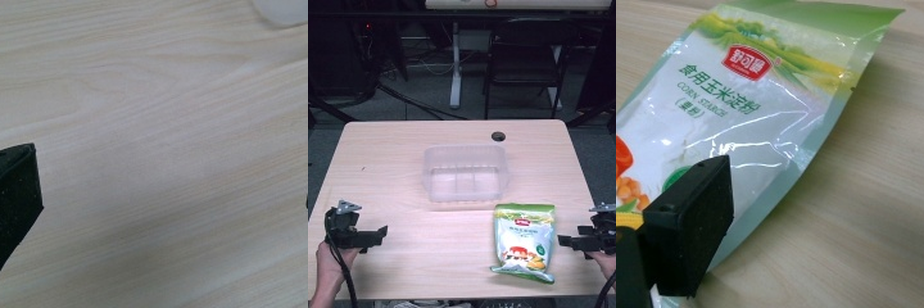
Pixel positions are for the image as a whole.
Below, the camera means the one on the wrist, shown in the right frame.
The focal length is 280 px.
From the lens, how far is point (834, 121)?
0.137 meters

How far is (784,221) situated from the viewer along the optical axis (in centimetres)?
16.4

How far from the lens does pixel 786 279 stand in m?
0.153

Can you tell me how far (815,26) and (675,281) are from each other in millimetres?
143

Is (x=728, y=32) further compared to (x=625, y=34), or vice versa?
(x=625, y=34)

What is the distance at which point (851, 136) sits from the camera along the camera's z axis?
16.2 cm

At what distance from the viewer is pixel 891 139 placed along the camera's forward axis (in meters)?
0.151

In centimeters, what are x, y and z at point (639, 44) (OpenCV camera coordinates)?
(-12.3, -10.5, 28.8)

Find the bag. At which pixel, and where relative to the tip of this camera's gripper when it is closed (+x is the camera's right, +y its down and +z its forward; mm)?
(714, 122), offset (-56, -24, 54)

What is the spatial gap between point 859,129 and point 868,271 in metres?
0.079

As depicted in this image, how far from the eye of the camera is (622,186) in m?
0.155

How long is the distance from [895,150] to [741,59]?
0.115m

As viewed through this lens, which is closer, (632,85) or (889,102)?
(889,102)

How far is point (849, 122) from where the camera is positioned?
16.6 cm

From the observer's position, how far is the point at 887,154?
0.149 meters

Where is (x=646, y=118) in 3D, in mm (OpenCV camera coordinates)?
(-71, -21, 175)

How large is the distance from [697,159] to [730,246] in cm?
4.9

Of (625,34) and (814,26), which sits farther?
(625,34)
